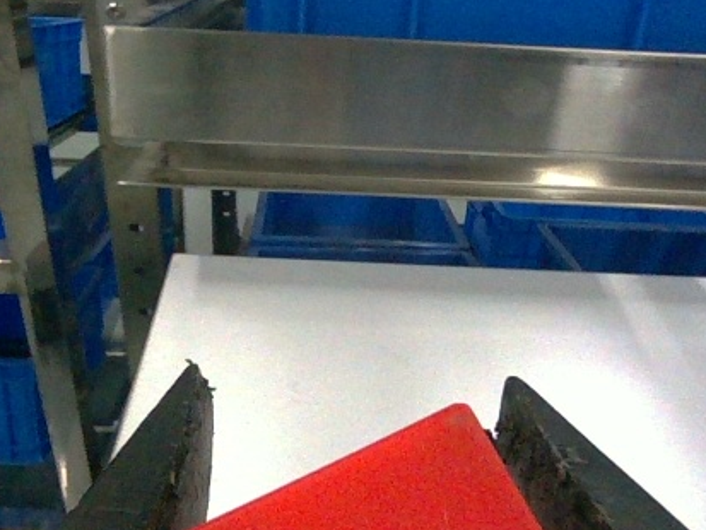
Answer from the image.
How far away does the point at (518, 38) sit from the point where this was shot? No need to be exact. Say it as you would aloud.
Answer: forty-two centimetres
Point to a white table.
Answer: (450, 329)
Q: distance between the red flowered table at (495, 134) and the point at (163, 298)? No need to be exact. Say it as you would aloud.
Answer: not found
